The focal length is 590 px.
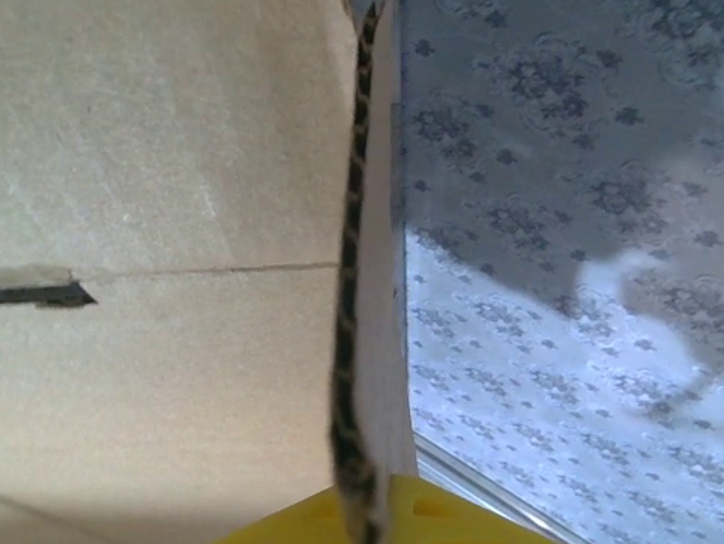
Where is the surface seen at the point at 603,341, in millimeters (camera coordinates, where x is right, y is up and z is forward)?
(187, -54, 453)

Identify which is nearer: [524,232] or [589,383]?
[524,232]

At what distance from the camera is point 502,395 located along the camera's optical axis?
0.606 metres

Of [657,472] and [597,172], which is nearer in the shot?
[597,172]

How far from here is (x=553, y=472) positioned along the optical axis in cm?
65.5

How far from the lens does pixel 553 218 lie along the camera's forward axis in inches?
15.71

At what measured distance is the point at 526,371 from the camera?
550 mm

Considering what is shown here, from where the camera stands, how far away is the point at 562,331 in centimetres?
47.5

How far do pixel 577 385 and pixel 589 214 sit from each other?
19.7cm

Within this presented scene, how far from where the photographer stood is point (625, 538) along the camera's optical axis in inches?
25.80

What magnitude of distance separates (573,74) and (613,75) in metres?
0.022

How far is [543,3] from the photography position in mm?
303

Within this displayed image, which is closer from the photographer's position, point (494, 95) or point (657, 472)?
point (494, 95)

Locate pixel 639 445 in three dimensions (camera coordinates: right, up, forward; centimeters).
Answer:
(24.8, -15.5, 51.7)

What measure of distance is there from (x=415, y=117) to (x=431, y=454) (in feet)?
1.790

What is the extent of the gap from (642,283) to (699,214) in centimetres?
7.2

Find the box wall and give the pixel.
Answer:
(104, 232)

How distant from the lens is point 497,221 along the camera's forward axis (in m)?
0.434
